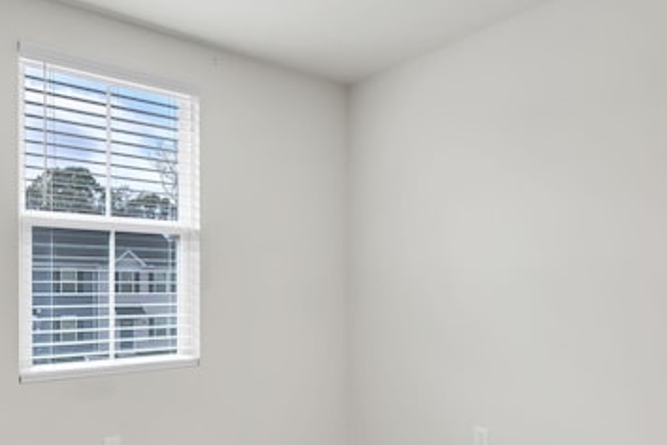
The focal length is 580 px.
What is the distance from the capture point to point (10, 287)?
93.5 inches

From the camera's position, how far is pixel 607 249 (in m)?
2.57

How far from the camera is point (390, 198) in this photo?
355cm

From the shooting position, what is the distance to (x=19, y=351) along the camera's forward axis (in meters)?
2.37

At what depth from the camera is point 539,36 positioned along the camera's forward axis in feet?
9.54

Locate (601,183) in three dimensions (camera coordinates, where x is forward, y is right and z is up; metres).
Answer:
(2.62, 1.14, 0.15)

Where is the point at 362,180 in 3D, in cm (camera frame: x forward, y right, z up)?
(375, 17, 25)

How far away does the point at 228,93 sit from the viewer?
3276 millimetres

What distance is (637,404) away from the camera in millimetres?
2410

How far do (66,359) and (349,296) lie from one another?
1.83 metres

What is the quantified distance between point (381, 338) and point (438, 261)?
0.63 meters

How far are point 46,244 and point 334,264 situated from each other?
178 centimetres

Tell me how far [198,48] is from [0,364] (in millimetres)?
1882

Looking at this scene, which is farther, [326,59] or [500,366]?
[326,59]

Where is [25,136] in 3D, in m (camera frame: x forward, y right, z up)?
(2.52, -1.38, 0.38)

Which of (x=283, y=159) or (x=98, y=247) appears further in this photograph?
(x=283, y=159)

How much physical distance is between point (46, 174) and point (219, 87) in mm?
1077

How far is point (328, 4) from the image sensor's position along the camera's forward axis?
282cm

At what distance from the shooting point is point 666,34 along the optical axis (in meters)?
2.49

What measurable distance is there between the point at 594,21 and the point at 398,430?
2309mm
